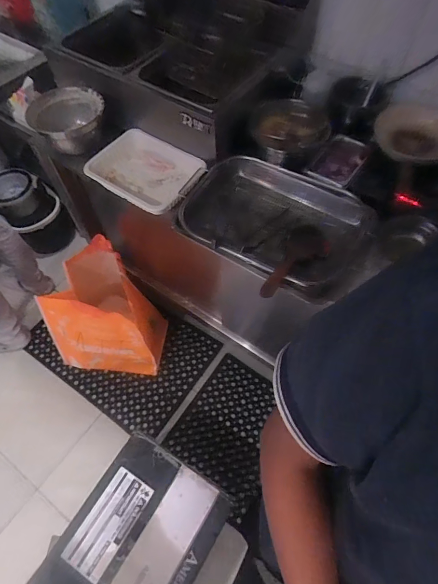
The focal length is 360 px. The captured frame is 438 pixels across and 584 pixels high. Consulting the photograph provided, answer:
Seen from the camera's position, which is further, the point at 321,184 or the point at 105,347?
the point at 105,347

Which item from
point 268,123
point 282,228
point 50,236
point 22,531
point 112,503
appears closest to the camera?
point 282,228

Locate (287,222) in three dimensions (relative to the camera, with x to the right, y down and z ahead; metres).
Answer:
(0.156, -0.158, 0.811)

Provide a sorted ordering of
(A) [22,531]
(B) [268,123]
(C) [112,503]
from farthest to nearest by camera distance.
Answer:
1. (A) [22,531]
2. (C) [112,503]
3. (B) [268,123]

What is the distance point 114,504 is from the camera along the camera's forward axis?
1.021 meters

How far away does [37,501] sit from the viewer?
1.263 meters

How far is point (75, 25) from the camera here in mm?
1198

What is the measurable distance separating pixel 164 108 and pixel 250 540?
133.1 cm

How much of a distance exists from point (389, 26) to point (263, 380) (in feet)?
4.087

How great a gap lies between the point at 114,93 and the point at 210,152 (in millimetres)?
311

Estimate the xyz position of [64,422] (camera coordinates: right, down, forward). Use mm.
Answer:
(-613, 515, 1417)

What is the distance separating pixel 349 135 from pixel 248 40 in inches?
14.56

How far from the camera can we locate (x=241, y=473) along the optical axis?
1.279m

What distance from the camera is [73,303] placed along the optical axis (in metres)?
1.168

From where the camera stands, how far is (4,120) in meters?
1.387

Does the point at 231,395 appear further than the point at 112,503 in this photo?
Yes

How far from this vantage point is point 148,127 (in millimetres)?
912

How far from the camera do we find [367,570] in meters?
0.471

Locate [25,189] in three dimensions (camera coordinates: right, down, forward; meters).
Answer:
(-0.942, -0.496, 1.738)

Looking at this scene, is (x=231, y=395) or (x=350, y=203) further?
(x=231, y=395)

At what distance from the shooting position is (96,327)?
1.215 m

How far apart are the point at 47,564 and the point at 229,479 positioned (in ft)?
1.924

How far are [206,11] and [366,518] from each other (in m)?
1.142
